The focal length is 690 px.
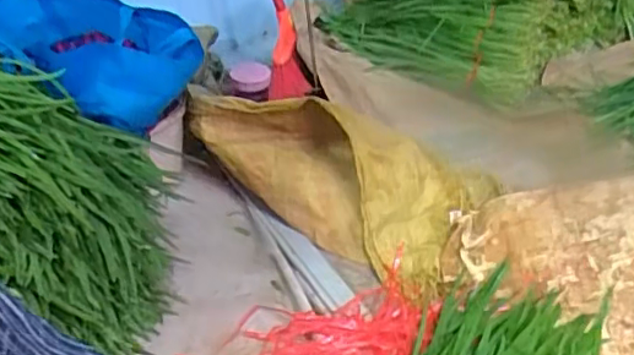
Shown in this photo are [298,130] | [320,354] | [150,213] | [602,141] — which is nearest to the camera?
[320,354]

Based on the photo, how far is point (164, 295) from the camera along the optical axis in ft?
3.35

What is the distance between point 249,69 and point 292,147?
6.69 inches

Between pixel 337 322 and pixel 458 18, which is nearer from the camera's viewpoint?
pixel 337 322

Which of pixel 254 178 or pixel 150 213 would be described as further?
pixel 254 178

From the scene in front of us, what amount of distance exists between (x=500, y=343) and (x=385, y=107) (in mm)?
456

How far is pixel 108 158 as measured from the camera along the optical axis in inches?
37.63

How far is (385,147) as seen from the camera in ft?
3.40

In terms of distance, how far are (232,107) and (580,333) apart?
23.43 inches

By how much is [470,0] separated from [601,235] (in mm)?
521

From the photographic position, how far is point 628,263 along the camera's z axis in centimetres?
94.7

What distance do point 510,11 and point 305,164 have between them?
487 millimetres

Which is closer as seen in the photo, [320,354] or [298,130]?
[320,354]

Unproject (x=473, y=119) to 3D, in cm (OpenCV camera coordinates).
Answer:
(27.3, -10.2, 119.6)

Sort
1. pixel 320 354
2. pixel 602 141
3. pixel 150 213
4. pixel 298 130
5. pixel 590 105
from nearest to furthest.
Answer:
pixel 320 354 → pixel 150 213 → pixel 298 130 → pixel 602 141 → pixel 590 105

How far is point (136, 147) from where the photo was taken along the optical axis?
3.248ft

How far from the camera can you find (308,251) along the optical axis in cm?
108.3

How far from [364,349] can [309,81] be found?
530 mm

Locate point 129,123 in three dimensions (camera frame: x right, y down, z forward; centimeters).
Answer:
(-27.2, -7.9, 99.3)

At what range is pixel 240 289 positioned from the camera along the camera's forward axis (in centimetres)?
100.7

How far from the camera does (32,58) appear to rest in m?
0.99

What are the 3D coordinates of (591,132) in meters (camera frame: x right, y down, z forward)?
(0.494, -0.081, 1.236)

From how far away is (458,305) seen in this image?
0.95 metres
